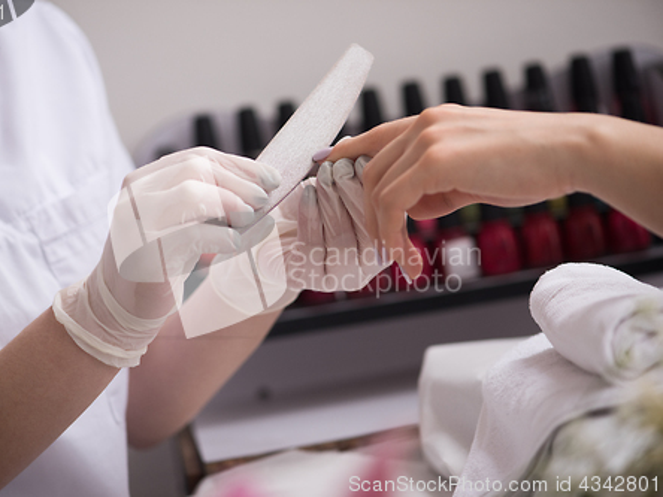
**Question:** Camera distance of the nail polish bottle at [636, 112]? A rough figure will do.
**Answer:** Roughly 38 cm from the viewpoint.

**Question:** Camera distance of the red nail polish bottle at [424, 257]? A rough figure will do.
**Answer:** Roughly 35 cm from the viewpoint.

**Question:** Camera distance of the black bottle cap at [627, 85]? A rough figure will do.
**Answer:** Roughly 38 cm from the viewpoint.

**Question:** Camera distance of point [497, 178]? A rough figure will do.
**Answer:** Roughly 20 cm from the viewpoint.

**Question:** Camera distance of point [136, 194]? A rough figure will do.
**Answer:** Roughly 21 cm from the viewpoint.

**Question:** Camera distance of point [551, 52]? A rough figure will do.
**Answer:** Roughly 42 cm from the viewpoint.

